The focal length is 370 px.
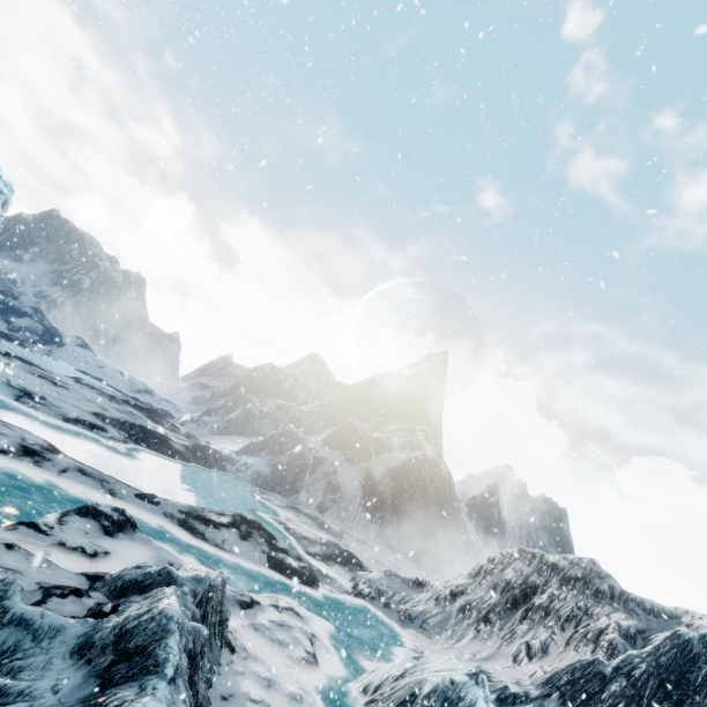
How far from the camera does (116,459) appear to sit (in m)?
16.4

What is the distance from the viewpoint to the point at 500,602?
1405 cm

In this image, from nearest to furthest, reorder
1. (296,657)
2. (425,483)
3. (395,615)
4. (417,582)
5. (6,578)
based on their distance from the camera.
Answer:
(6,578)
(296,657)
(395,615)
(417,582)
(425,483)

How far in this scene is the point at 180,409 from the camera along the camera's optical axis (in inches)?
2594

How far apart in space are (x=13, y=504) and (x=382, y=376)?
194ft

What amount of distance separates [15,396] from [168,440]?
30.2ft

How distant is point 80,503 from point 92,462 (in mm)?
5374

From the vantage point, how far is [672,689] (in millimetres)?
8167

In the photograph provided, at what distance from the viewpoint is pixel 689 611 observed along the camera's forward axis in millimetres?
12793

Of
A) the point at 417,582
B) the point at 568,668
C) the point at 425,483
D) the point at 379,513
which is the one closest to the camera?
the point at 568,668

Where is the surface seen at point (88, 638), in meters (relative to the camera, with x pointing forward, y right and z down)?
(4.08, -2.91, 3.14)

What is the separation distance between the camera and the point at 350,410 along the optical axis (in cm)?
5906

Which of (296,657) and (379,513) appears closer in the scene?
(296,657)

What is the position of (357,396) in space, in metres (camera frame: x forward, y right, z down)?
(61.70, 0.68, 7.40)

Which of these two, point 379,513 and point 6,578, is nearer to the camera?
point 6,578

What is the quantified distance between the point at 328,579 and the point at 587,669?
27.6 feet

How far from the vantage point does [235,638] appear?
6618 mm

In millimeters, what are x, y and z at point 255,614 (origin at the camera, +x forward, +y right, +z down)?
(8122, -2128, 5705)

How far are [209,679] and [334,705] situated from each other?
3.30 meters

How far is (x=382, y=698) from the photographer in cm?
705

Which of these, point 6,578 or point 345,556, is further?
point 345,556

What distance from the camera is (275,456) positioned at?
34.8 meters

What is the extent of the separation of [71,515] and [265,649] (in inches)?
195
